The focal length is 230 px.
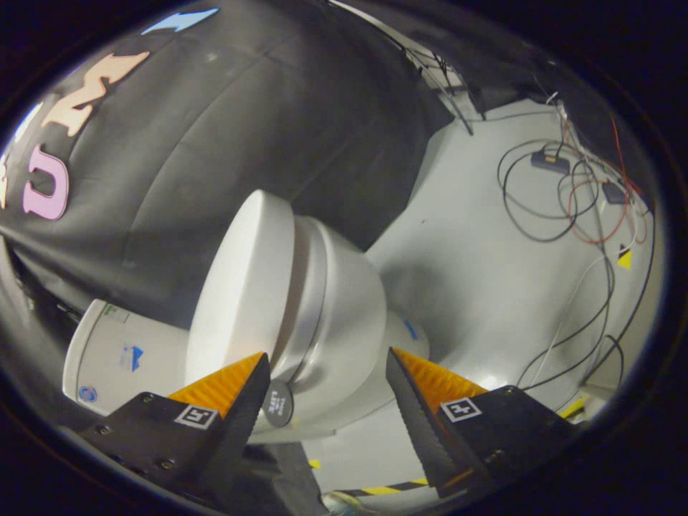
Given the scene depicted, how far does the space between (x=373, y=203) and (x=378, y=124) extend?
28.8 centimetres

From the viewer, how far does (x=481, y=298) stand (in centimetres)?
37.7

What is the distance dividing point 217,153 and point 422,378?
0.66 meters

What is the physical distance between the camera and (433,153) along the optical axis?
72.3 centimetres

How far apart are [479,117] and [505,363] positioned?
0.88 meters

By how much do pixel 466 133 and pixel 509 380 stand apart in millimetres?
831

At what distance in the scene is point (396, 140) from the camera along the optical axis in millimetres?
627

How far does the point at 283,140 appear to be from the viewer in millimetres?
530

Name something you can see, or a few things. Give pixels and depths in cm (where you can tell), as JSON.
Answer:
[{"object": "tank", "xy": [113, 355]}, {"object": "grey floor", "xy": [478, 272], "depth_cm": 41.2}, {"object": "small dark round tag", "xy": [279, 402]}, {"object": "black cloth wall", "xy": [264, 115], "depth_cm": 47.2}]

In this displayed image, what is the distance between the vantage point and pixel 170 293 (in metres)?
0.67

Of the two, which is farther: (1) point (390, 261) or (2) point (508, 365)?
(1) point (390, 261)

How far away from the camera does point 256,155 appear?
531 mm

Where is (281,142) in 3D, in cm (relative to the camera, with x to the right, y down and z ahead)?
(-15.7, -34.7, 53.1)

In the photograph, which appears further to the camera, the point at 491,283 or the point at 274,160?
the point at 274,160

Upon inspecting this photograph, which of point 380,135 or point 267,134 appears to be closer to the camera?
point 267,134

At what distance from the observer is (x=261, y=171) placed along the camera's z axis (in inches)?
22.16

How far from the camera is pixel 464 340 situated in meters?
0.36

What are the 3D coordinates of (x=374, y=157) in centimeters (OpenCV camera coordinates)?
(9.4, -34.0, 63.1)
